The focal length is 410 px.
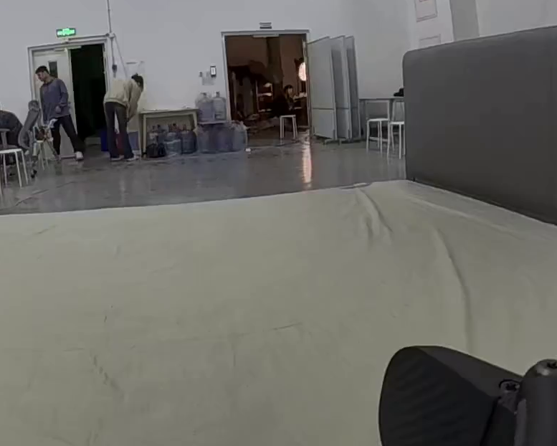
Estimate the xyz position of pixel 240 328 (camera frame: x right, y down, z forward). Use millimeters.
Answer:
(-56, 173, 665)

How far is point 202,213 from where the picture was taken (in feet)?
4.29

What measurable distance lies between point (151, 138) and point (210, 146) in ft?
3.30

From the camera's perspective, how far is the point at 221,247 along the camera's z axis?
1016mm

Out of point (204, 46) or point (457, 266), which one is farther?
point (204, 46)

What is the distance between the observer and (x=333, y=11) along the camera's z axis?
7.41m

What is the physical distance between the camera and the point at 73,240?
3.415 feet

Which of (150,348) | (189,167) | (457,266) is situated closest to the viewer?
(150,348)

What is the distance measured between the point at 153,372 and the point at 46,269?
0.48m

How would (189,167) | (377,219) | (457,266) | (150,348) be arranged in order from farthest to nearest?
(189,167) → (377,219) → (457,266) → (150,348)

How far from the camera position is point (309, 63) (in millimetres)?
7253

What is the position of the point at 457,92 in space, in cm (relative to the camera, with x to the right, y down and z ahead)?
(63.3, -40.4, 129.5)

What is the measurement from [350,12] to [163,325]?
27.198 ft

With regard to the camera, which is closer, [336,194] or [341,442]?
[341,442]

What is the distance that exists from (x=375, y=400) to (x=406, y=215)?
2.646ft

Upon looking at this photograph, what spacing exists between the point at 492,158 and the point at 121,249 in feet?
3.72

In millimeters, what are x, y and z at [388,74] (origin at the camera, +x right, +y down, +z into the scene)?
(2434, -2956, 8160)

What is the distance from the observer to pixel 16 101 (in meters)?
5.79

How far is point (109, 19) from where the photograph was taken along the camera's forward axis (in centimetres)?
599.7

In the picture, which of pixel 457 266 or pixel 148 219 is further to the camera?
pixel 148 219

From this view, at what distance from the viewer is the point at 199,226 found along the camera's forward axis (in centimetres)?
119.2

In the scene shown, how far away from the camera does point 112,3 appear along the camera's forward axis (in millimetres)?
5936

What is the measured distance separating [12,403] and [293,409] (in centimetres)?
35.4
